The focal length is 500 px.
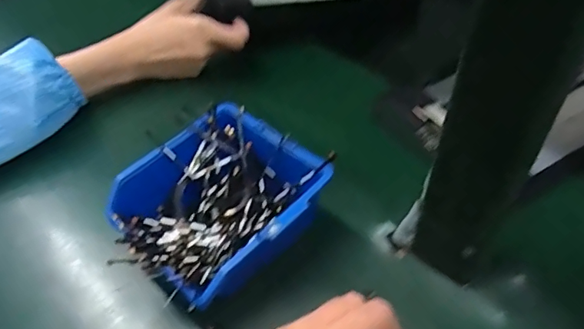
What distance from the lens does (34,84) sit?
1.376 feet

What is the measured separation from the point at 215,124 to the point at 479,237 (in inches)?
8.00

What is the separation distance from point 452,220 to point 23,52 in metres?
0.373

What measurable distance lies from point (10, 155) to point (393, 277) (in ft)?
1.099

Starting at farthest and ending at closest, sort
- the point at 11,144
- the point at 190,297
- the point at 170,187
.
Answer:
the point at 11,144 > the point at 170,187 > the point at 190,297

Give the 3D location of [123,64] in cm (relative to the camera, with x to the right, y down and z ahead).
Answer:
(-16.0, -9.4, 46.9)

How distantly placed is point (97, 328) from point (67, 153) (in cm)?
19.8

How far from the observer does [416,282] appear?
1.126ft

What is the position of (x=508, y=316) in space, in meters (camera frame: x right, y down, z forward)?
(0.138, 0.097, 0.320)

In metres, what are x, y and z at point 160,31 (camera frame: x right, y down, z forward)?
(-0.124, -0.126, 0.469)

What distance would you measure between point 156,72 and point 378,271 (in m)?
0.291

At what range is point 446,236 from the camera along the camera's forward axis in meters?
0.311

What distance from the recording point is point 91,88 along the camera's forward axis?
47.1 centimetres

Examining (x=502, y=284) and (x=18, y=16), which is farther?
(x=18, y=16)

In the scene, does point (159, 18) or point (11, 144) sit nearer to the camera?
point (11, 144)

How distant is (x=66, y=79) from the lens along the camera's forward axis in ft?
1.446

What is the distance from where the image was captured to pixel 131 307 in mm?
331

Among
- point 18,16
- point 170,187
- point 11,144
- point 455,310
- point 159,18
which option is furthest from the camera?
point 18,16

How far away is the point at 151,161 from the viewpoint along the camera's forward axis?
13.84 inches

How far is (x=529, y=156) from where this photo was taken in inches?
11.02

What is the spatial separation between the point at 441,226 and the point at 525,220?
0.104m

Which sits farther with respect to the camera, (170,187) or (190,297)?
(170,187)

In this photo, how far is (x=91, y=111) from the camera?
18.82 inches
